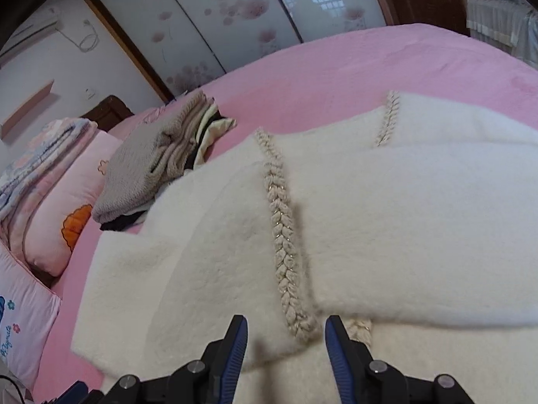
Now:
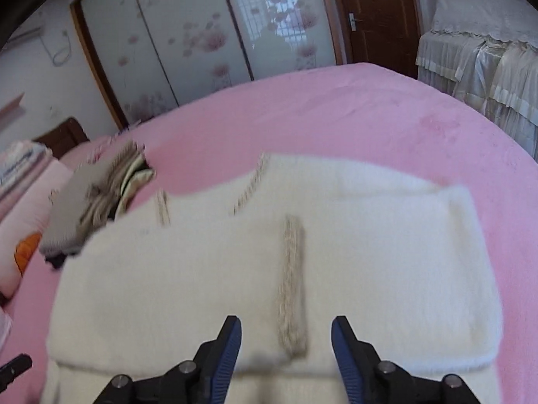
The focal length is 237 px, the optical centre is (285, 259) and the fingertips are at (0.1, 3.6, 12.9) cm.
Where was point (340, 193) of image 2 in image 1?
[485, 137]
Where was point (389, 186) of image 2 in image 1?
[523, 137]
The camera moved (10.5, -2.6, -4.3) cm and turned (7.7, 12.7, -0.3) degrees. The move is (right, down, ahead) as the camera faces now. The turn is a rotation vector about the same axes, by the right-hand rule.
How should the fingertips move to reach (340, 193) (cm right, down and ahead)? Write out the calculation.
In image 1: (485, 137)
Lens distortion: too large to triangulate
Depth: about 24.6 cm
Right of the camera: about 6.0 cm
Down from the camera: about -7.1 cm
Offset = (right, down, depth) - fingertips = (6.0, -7.1, 24.6) - (0.1, 3.6, 12.9) = (5.9, -10.7, 11.7) cm
If I closed now, would that point be between the fingertips? no
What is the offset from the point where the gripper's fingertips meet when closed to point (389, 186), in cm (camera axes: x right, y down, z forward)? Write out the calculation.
In image 1: (523, 137)
Lens distortion: too large to triangulate
Depth: about 23.6 cm
Right of the camera: about 11.5 cm
Down from the camera: about -8.1 cm
Offset = (right, down, depth) - fingertips = (11.5, -8.1, 23.6) - (0.1, 3.6, 12.9) = (11.4, -11.7, 10.7) cm
If I closed now, would that point be between the fingertips? no
